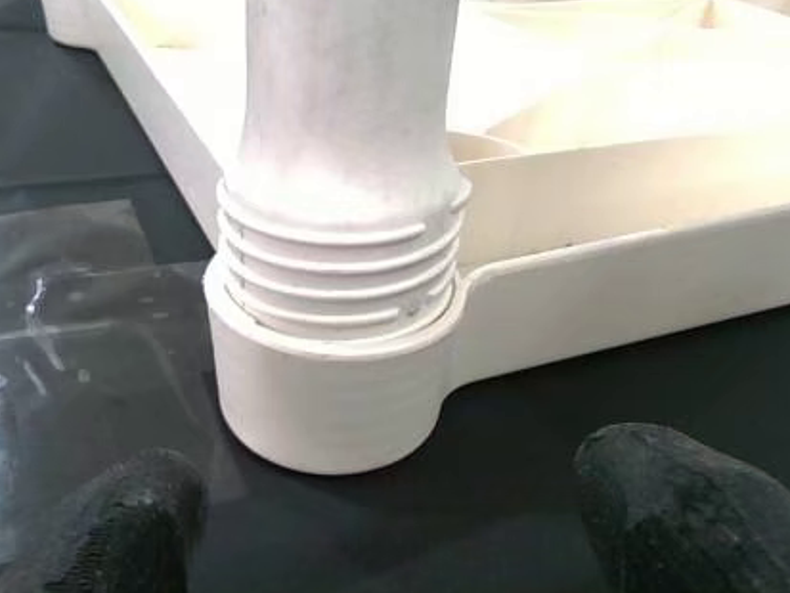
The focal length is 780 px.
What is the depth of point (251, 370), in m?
0.177
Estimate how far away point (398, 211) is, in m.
0.152
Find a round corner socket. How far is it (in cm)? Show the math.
Location: (329, 408)
Endpoints: (216, 360), (450, 384)
Apparent size = sqrt((450 - 216)^2 + (384 - 360)^2) = 235 px
Real size: about 5.8 cm
Depth = focal length * real size / apparent size = 780 * 5.8 / 235 = 19.3 cm
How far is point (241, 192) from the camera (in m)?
0.157
